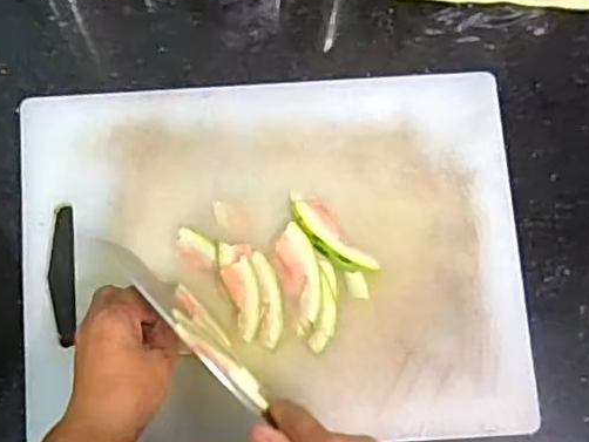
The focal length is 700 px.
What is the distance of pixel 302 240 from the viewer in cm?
54.7

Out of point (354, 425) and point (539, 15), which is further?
point (539, 15)

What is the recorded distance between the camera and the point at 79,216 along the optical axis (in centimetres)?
55.2

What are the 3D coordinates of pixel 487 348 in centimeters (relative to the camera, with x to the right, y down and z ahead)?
(14.8, 10.1, 55.3)

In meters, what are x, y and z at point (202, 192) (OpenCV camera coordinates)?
(-0.074, -0.021, 0.560)

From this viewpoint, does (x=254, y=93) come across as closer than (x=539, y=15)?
Yes

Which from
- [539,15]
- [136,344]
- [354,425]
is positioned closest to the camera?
[136,344]

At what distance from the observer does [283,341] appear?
0.53m

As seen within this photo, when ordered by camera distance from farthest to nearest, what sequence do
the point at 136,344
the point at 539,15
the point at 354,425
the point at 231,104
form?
the point at 539,15 > the point at 231,104 > the point at 354,425 > the point at 136,344

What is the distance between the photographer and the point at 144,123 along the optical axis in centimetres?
57.0

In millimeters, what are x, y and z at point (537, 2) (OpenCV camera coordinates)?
(212, -189, 664)

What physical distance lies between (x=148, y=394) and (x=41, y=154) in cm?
23.6

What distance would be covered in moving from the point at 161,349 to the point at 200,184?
0.16 metres

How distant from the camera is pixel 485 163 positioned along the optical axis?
588 millimetres

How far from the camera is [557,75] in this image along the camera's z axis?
0.64 m

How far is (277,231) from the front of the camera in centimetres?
55.8

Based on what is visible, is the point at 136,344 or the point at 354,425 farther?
the point at 354,425

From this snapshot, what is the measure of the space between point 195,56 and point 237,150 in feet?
0.37

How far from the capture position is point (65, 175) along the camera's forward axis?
0.56m

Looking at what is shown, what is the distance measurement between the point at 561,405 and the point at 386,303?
161mm

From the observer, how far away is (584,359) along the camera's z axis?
0.57 meters

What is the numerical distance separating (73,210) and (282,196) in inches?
6.55

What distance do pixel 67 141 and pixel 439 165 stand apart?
299mm
